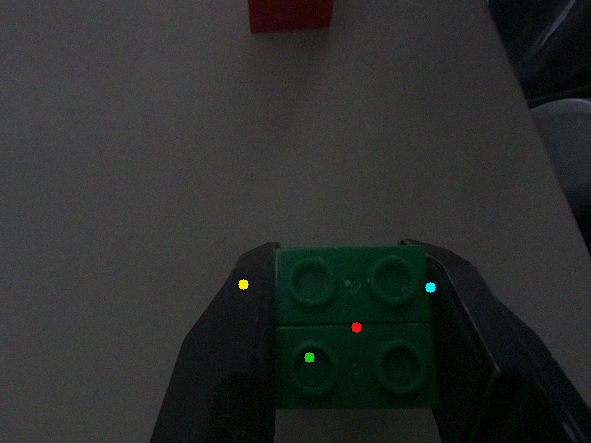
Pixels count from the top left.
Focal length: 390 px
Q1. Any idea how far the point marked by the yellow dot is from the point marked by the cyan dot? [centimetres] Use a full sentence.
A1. distance from the point marked by the yellow dot to the point marked by the cyan dot is roughly 3.7 cm

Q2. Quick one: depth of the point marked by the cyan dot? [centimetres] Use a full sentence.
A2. Looking through the camera, the point marked by the cyan dot is about 7.6 cm away.

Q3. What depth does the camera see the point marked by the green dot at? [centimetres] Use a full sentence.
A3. From where the picture was taken, the point marked by the green dot is about 7.5 cm away.

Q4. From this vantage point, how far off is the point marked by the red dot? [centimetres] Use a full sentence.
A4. The point marked by the red dot has a depth from the camera of 7.6 cm.

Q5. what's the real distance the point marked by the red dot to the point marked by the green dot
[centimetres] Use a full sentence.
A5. In the real scene, the point marked by the red dot and the point marked by the green dot are separated by 1.1 cm, point to point.

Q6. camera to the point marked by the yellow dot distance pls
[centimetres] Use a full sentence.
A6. In this image, the depth of the point marked by the yellow dot is roughly 7.3 cm.

